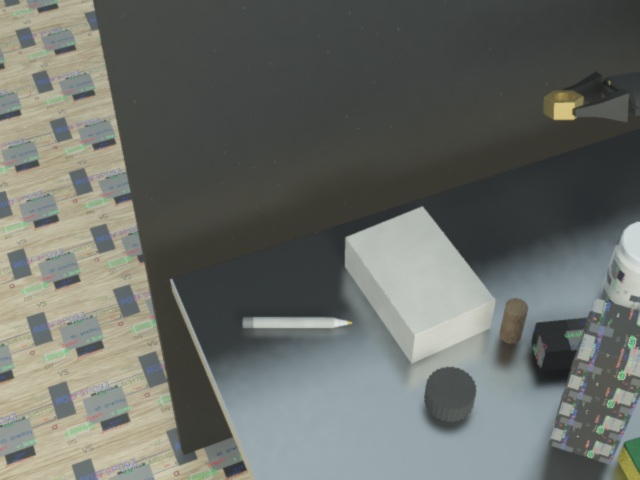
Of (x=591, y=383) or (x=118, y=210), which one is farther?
(x=118, y=210)

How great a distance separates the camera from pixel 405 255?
137.1 cm

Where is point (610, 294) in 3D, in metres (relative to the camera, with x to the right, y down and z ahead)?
(0.368, 0.069, 1.375)

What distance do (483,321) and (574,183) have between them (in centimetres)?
30.1

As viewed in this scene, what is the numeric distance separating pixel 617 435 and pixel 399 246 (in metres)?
0.357

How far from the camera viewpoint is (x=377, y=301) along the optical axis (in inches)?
53.92

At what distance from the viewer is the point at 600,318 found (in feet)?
3.720

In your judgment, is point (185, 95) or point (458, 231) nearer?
point (185, 95)

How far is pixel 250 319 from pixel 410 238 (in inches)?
9.01

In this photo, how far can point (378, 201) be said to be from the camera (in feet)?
5.472

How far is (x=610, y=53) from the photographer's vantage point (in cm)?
163.1

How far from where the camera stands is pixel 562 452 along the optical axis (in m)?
1.261

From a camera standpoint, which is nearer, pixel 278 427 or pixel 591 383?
pixel 591 383

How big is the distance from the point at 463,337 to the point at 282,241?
15.43 inches

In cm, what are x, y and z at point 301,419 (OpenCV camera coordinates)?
(-2.2, 21.3, 128.9)

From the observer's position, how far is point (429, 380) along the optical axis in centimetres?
129.1

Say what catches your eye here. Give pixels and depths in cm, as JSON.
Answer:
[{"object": "marker", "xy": [293, 322], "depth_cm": 136.4}, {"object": "cap", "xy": [450, 394], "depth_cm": 127.9}]

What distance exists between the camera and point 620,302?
4.485ft
